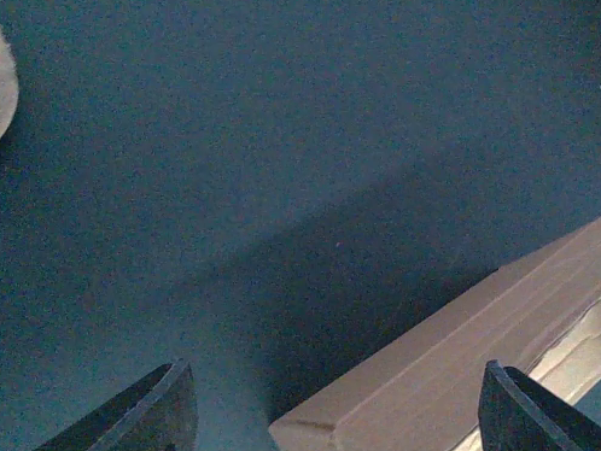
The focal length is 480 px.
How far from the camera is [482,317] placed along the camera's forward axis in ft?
0.622

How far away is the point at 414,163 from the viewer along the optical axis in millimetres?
313

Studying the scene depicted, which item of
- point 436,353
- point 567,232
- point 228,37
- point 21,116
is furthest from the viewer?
point 567,232

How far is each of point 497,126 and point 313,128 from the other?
149 millimetres

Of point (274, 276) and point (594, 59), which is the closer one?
point (274, 276)

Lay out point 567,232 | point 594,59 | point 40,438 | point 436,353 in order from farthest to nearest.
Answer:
point 594,59, point 567,232, point 40,438, point 436,353

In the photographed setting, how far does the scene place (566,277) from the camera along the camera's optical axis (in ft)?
0.603

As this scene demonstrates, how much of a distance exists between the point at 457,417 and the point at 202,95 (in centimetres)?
22.2

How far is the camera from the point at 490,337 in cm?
16.9

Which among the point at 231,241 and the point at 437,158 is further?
the point at 437,158

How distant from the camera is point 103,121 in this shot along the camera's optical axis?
0.259 meters

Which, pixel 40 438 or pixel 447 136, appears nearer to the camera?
pixel 40 438

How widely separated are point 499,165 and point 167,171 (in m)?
0.229

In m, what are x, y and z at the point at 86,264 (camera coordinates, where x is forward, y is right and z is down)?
(0.236, -0.103, 0.019)

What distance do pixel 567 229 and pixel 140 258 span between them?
0.968ft

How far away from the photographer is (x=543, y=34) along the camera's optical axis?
39.5 centimetres

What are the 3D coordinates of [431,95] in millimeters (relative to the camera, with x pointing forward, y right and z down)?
(334, 94, -93)

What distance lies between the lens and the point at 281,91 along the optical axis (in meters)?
0.298

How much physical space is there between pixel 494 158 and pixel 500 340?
20.6cm

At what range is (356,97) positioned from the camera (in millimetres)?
314

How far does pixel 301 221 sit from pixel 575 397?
6.38 inches

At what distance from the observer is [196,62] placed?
0.939 feet

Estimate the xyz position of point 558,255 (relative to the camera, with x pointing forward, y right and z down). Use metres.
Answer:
(0.211, 0.120, 0.014)
